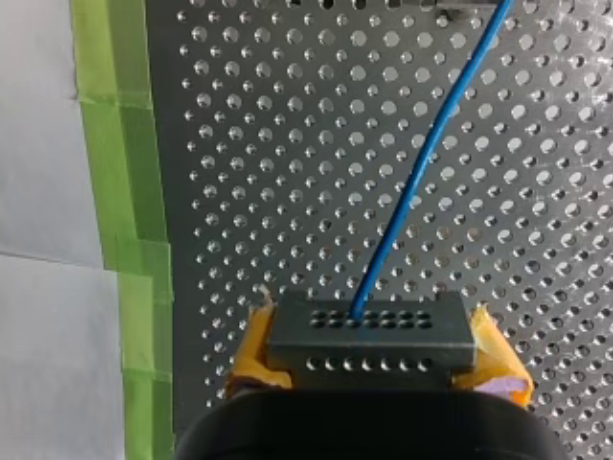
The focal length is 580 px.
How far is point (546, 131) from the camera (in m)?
0.357
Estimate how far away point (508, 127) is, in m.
0.358
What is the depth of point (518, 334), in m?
0.404
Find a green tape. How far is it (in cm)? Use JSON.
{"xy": [108, 20], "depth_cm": 36.4}
